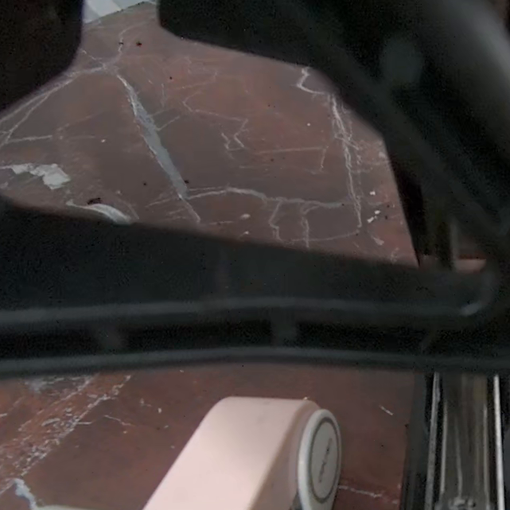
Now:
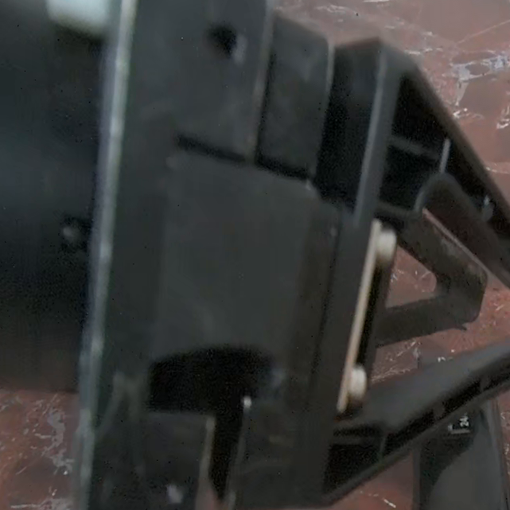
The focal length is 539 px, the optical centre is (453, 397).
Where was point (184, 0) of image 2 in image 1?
moved
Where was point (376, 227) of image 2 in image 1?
moved
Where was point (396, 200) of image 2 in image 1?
moved
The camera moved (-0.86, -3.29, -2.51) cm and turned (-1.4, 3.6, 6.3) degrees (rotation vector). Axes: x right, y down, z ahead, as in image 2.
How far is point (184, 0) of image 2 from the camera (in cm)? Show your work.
Same point in image 1: it moved, so can't triangulate
Estimated depth ≈ 5.2 cm
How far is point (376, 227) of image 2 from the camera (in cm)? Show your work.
Same point in image 1: it moved, so can't triangulate
Estimated depth ≈ 8.0 cm
